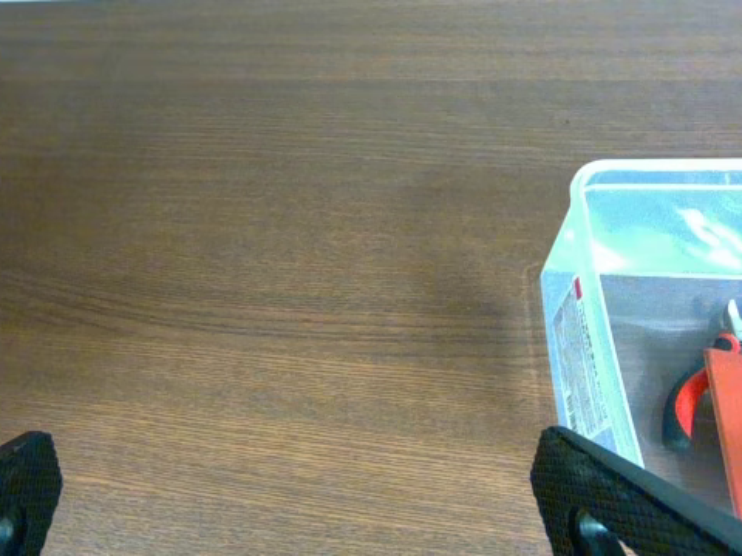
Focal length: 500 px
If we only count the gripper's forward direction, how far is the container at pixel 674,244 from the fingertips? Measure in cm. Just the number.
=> 21.9
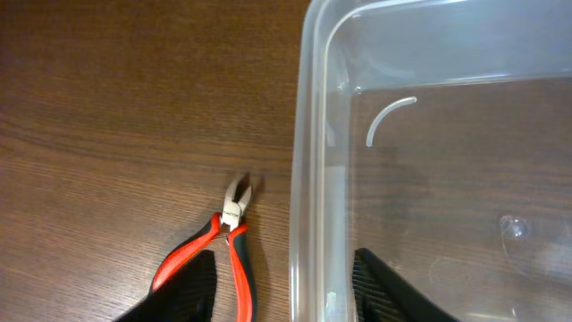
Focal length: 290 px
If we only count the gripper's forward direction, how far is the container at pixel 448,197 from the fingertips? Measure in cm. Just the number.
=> 7.0
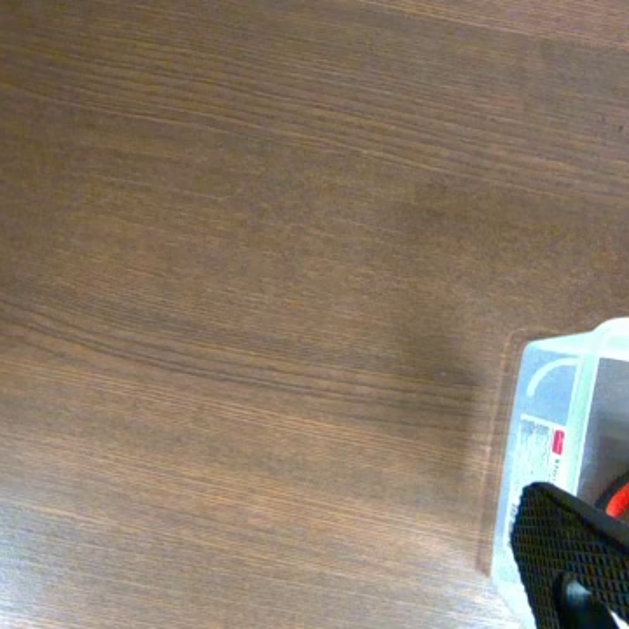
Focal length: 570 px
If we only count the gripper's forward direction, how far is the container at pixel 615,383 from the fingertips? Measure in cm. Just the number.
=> 23.9
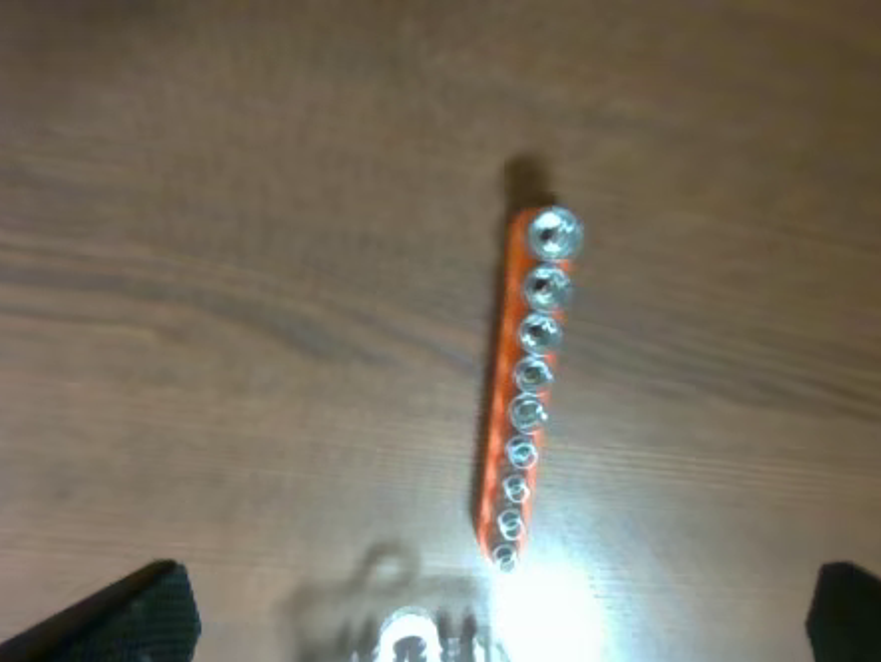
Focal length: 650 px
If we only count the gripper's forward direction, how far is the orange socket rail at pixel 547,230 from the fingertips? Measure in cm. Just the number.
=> 13.2
